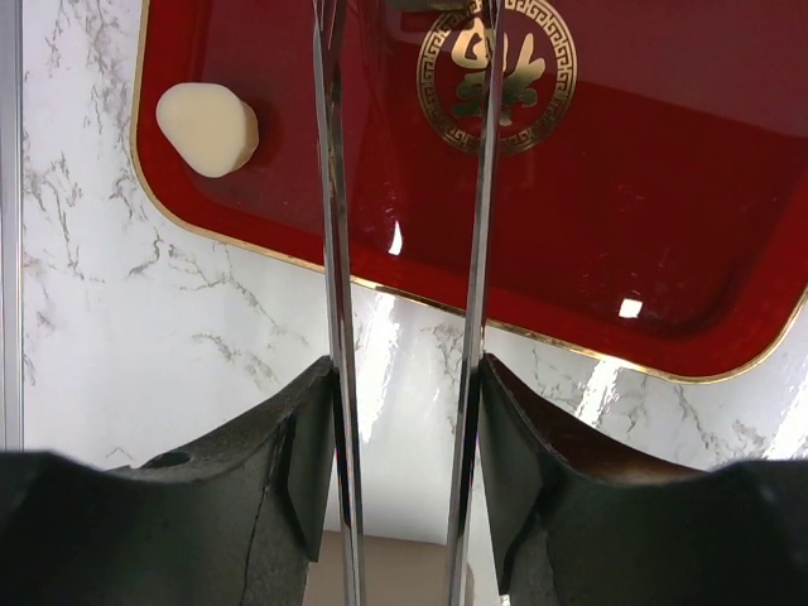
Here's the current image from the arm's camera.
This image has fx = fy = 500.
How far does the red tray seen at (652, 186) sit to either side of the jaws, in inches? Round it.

3 inches to the right

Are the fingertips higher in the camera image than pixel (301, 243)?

no

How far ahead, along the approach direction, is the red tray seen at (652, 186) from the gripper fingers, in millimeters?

63 millimeters

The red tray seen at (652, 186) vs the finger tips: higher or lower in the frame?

higher

